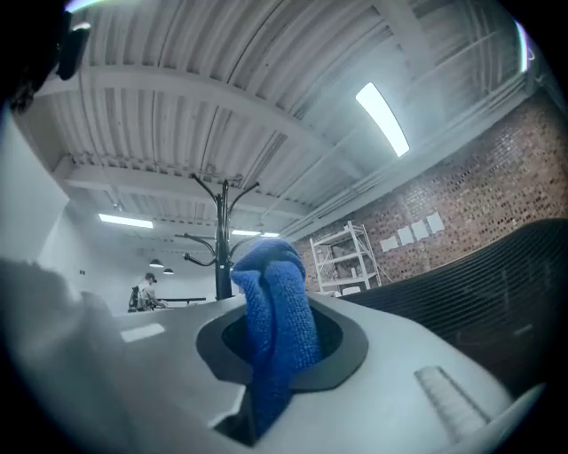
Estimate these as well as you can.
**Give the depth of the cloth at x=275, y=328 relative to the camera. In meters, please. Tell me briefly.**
Approximately 0.06 m.

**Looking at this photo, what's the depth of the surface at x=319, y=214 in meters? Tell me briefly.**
Depth: 3.13 m.

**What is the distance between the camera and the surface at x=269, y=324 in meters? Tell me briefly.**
The camera is 0.06 m from the surface at x=269, y=324.

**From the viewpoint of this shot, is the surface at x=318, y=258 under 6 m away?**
Yes.

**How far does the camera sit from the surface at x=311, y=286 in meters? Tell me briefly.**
About 3.50 m.

